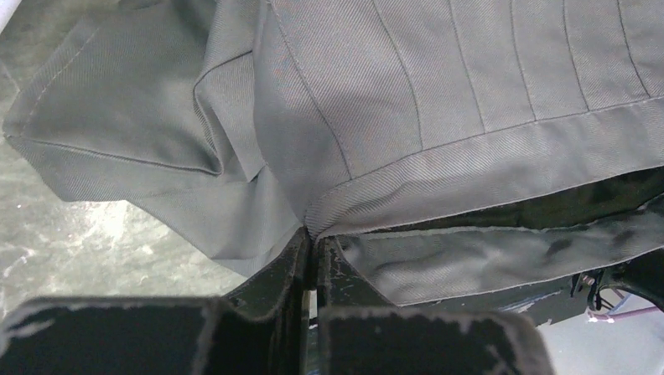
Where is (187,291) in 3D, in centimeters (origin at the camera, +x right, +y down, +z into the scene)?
(-10.8, 7.8, 26.9)

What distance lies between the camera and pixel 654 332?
620 mm

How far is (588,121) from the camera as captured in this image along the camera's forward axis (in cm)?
20.3

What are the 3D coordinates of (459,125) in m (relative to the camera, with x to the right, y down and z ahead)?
(0.060, -0.029, 0.170)

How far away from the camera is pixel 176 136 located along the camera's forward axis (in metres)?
0.22

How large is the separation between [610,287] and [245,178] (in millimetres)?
502

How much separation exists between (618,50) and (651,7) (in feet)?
0.12

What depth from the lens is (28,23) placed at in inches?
6.97

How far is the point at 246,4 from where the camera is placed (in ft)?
0.59

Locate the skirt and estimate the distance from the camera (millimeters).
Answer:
(448, 81), 170 millimeters

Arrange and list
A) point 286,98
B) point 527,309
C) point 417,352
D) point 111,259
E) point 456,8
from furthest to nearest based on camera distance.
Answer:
point 527,309
point 111,259
point 456,8
point 286,98
point 417,352

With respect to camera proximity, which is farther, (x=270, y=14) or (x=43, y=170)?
(x=43, y=170)

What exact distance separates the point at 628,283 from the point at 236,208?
19.69 inches

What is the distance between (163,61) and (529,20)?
7.97 inches

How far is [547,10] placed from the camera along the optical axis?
198 mm

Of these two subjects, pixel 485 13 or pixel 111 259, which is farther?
pixel 111 259

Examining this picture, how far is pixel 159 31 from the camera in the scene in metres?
0.20

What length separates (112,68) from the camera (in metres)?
0.20
